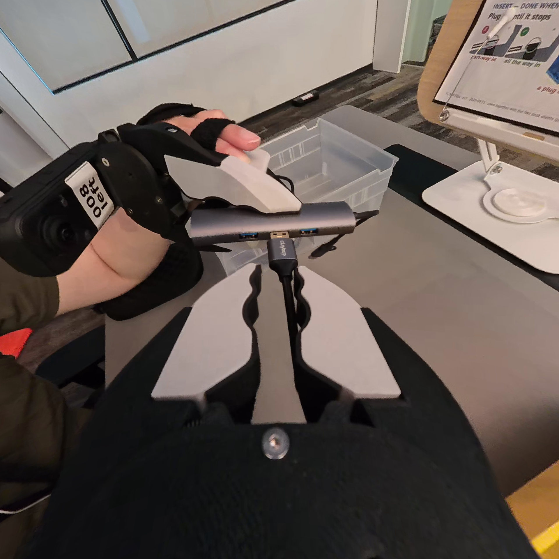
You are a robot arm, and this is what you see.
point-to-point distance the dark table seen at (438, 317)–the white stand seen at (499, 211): 21.1 centimetres
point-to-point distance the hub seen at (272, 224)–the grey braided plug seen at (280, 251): 2.6 centimetres
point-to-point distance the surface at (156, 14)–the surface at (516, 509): 306.0 centimetres
